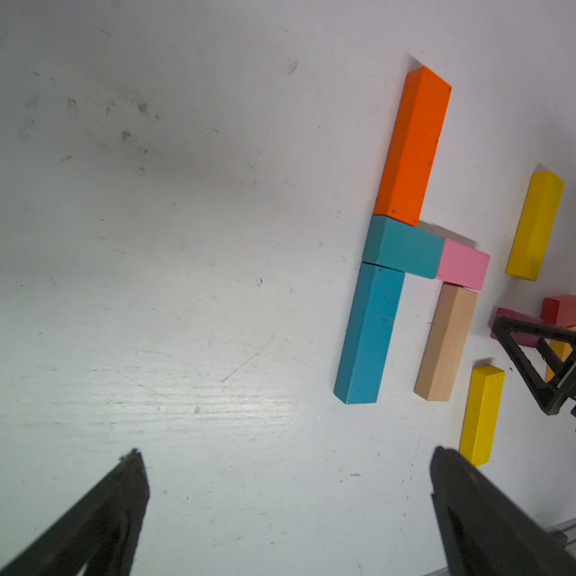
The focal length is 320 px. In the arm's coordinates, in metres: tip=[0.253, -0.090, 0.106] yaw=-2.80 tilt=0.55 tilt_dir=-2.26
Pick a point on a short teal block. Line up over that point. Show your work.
Short teal block: at (378, 291)
Spot straight below the gripper: (213, 348)
Gap right in the image ≈ 0.108 m
Gap up in the image ≈ 0.022 m
Image right, in the arm's axes = (cos(yaw), sin(yaw)) = (cos(-2.80), sin(-2.80)) = (-0.942, -0.335)
Image up, in the arm's axes = (-sin(yaw), cos(yaw)) = (0.335, -0.942)
Move = gap right × image right + gap up × image up = 0.108 × (-0.942, -0.335) + 0.022 × (0.335, -0.942) = (-0.094, -0.057) m
Target = tip + move = (0.253, -0.090) + (-0.094, -0.057) = (0.159, -0.147) m
Distance to move = √((-0.094)² + (-0.057)²) = 0.110 m
Lined up to begin with (within 0.02 m)? 0.110 ≥ 0.02, so no
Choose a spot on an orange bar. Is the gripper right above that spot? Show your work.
Orange bar: at (426, 92)
Spot straight below the gripper: (213, 348)
Gap right in the image ≈ 0.137 m
Gap up in the image ≈ 0.139 m
Image right, in the arm's axes = (cos(yaw), sin(yaw)) = (cos(-2.80), sin(-2.80)) = (-0.942, -0.335)
Image up, in the arm's axes = (-sin(yaw), cos(yaw)) = (0.335, -0.942)
Move = gap right × image right + gap up × image up = 0.137 × (-0.942, -0.335) + 0.139 × (0.335, -0.942) = (-0.082, -0.177) m
Target = tip + move = (0.253, -0.090) + (-0.082, -0.177) = (0.171, -0.267) m
Distance to move = √((-0.082)² + (-0.177)²) = 0.195 m
Lined up (within 0.02 m)? 0.195 ≥ 0.02, so no
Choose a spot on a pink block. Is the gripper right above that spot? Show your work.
Pink block: at (464, 262)
Spot straight below the gripper: (213, 348)
Gap right in the image ≈ 0.193 m
Gap up in the image ≈ 0.034 m
Image right, in the arm's axes = (cos(yaw), sin(yaw)) = (cos(-2.80), sin(-2.80)) = (-0.942, -0.335)
Image up, in the arm's axes = (-sin(yaw), cos(yaw)) = (0.335, -0.942)
Move = gap right × image right + gap up × image up = 0.193 × (-0.942, -0.335) + 0.034 × (0.335, -0.942) = (-0.170, -0.097) m
Target = tip + move = (0.253, -0.090) + (-0.170, -0.097) = (0.083, -0.187) m
Distance to move = √((-0.170)² + (-0.097)²) = 0.196 m
Lined up (within 0.02 m)? 0.196 ≥ 0.02, so no
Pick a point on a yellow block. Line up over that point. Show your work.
Yellow block: at (545, 193)
Spot straight below the gripper: (213, 348)
Gap right in the image ≈ 0.299 m
Gap up in the image ≈ 0.087 m
Image right, in the arm's axes = (cos(yaw), sin(yaw)) = (cos(-2.80), sin(-2.80)) = (-0.942, -0.335)
Image up, in the arm's axes = (-sin(yaw), cos(yaw)) = (0.335, -0.942)
Move = gap right × image right + gap up × image up = 0.299 × (-0.942, -0.335) + 0.087 × (0.335, -0.942) = (-0.253, -0.182) m
Target = tip + move = (0.253, -0.090) + (-0.253, -0.182) = (0.000, -0.272) m
Distance to move = √((-0.253)² + (-0.182)²) = 0.312 m
Lined up to begin with (within 0.02 m)? 0.312 ≥ 0.02, so no
